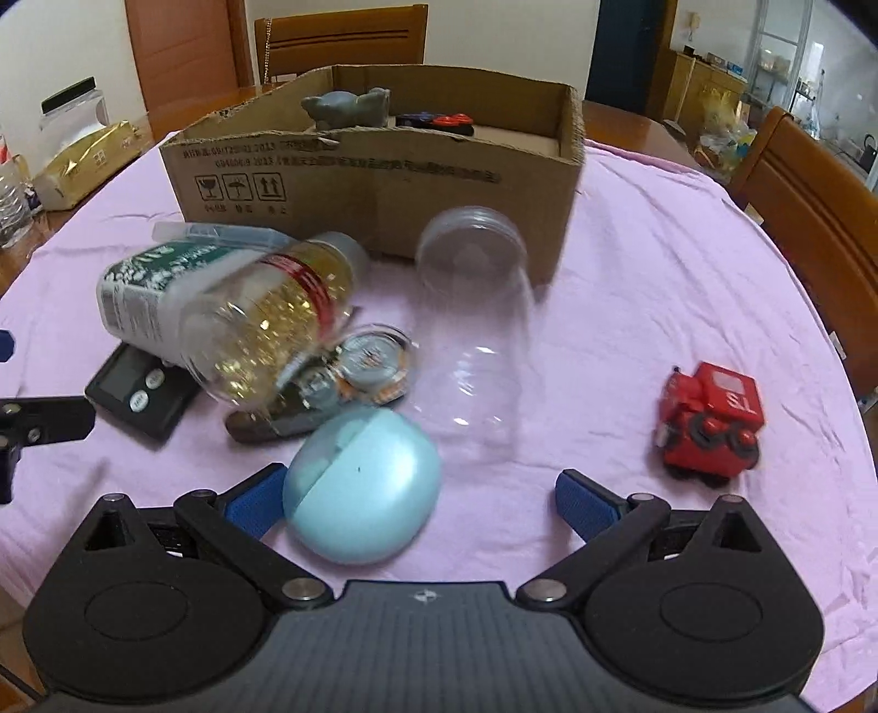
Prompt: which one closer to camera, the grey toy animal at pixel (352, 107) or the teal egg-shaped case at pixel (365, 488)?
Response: the teal egg-shaped case

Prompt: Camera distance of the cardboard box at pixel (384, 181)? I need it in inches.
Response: 7.3 in

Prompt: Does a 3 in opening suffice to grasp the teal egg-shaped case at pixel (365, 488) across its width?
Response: yes

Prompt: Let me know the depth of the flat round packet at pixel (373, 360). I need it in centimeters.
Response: 17.1 cm

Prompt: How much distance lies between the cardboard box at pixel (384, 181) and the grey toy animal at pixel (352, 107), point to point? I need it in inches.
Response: 6.8 in

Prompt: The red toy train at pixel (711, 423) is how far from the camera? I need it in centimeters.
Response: 13.4 cm

